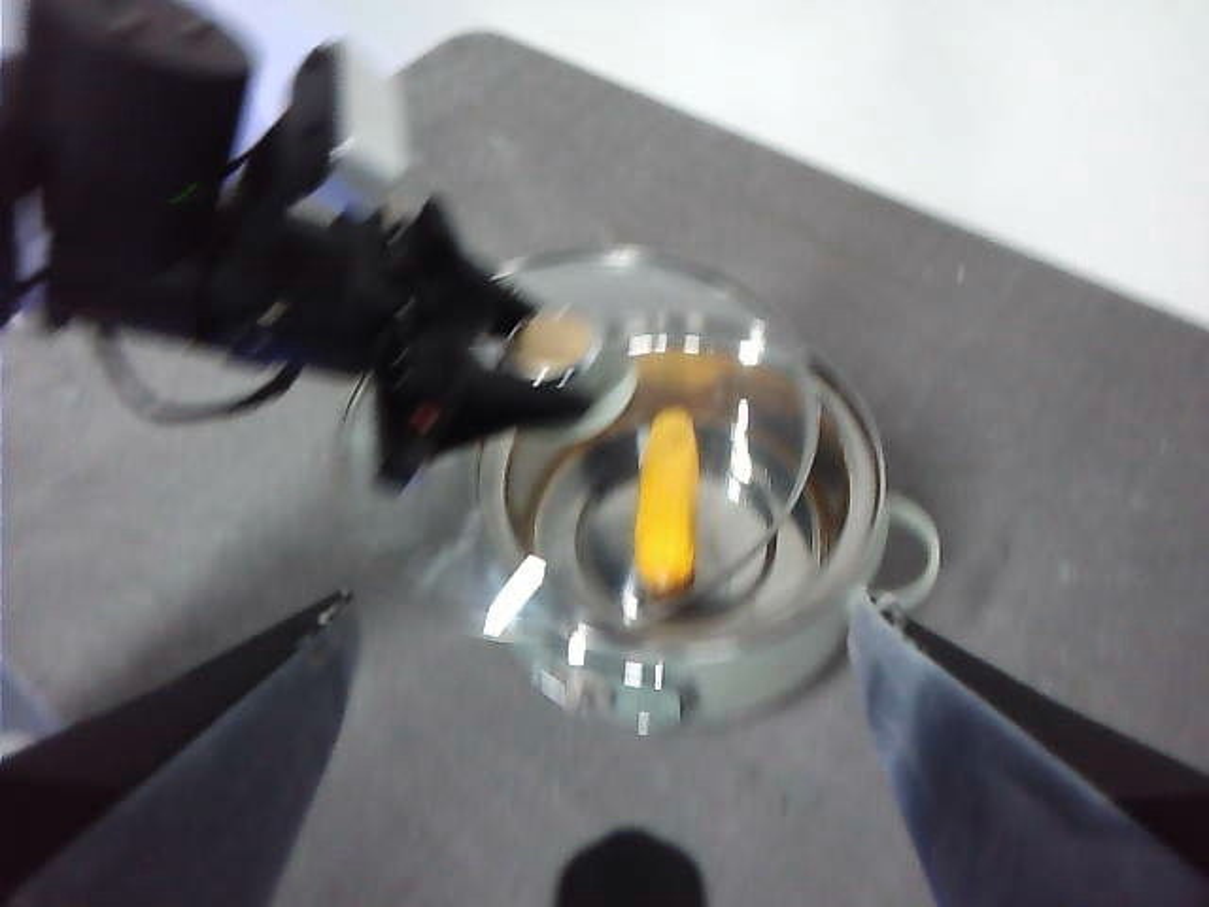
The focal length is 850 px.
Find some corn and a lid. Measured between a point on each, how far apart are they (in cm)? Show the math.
Corn: at (667, 503), depth ~ 53.0 cm
Lid: at (758, 435), depth ~ 55.6 cm
Offset in the image plane ~ 7.4 cm
Depth offset = 55.6 - 53.0 = 2.6 cm
Distance = sqrt(offset in the image plane**2 + depth offset**2) = sqrt(7.4**2 + 2.6**2) = 7.8 cm
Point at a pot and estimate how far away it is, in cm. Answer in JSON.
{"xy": [758, 652], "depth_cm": 42.8}
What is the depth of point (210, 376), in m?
0.720
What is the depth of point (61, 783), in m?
0.070
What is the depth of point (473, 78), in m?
0.934
